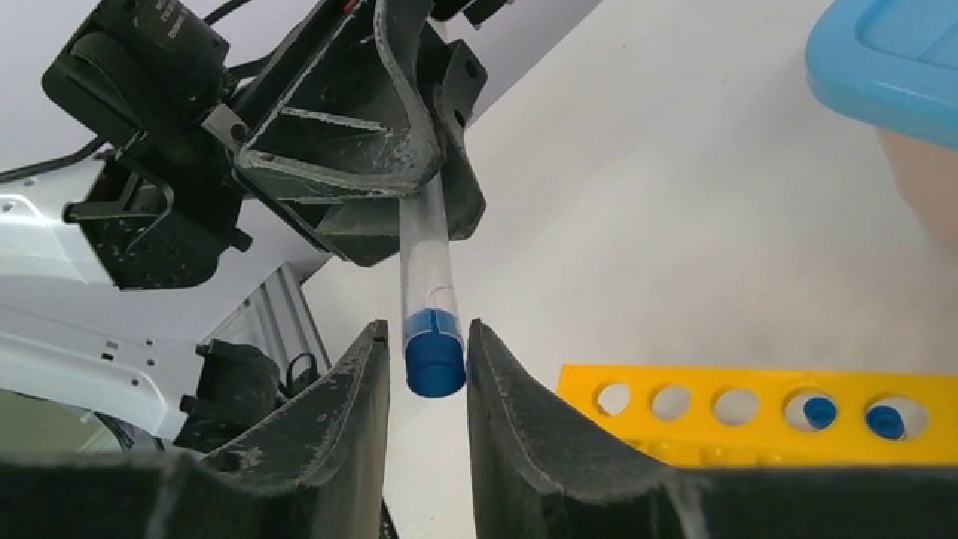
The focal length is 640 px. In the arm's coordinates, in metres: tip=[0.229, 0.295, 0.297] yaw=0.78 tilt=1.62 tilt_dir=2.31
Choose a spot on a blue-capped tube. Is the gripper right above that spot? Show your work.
Blue-capped tube: pixel (432, 325)
Spot straight below the gripper: (428, 334)
Gap right in the image ≈ 0.008 m
Gap up in the image ≈ -0.006 m
Image right, in the arm's axes = (cos(yaw), sin(yaw)) = (cos(0.78), sin(0.78)) = (0.711, 0.703)
Image up, in the arm's axes = (-sin(yaw), cos(yaw)) = (-0.703, 0.711)
Move = gap right × image right + gap up × image up = 0.008 × (0.711, 0.703) + (-0.006) × (-0.703, 0.711) = (0.010, 0.001) m
New position = tip + move = (0.229, 0.295) + (0.010, 0.001) = (0.239, 0.296) m
Distance to move = √(0.010² + 0.001²) = 0.010 m
Lined up (within 0.02 m)? 0.010 < 0.02, so yes
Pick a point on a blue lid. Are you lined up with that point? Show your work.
Blue lid: pixel (936, 39)
Spot straight below the gripper: (428, 334)
Gap right in the image ≈ 0.169 m
Gap up in the image ≈ 0.172 m
Image right, in the arm's axes = (cos(yaw), sin(yaw)) = (cos(0.78), sin(0.78)) = (0.711, 0.703)
Image up, in the arm's axes = (-sin(yaw), cos(yaw)) = (-0.703, 0.711)
Move = gap right × image right + gap up × image up = 0.169 × (0.711, 0.703) + 0.172 × (-0.703, 0.711) = (-0.001, 0.241) m
New position = tip + move = (0.229, 0.295) + (-0.001, 0.241) = (0.228, 0.536) m
Distance to move = √((-0.001)² + 0.241²) = 0.241 m
Lined up (within 0.02 m)? 0.241 ≥ 0.02, so no
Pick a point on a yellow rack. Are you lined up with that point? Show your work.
Yellow rack: pixel (704, 417)
Spot straight below the gripper: (428, 334)
Gap right in the image ≈ 0.014 m
Gap up in the image ≈ 0.064 m (measured in the arm's xy plane; from this camera angle, the point appears below the landing spot)
Image right, in the arm's axes = (cos(yaw), sin(yaw)) = (cos(0.78), sin(0.78)) = (0.711, 0.703)
Image up, in the arm's axes = (-sin(yaw), cos(yaw)) = (-0.703, 0.711)
Move = gap right × image right + gap up × image up = 0.014 × (0.711, 0.703) + 0.064 × (-0.703, 0.711) = (-0.035, 0.055) m
New position = tip + move = (0.229, 0.295) + (-0.035, 0.055) = (0.194, 0.350) m
Distance to move = √((-0.035)² + 0.055²) = 0.065 m
Lined up (within 0.02 m)? 0.065 ≥ 0.02, so no
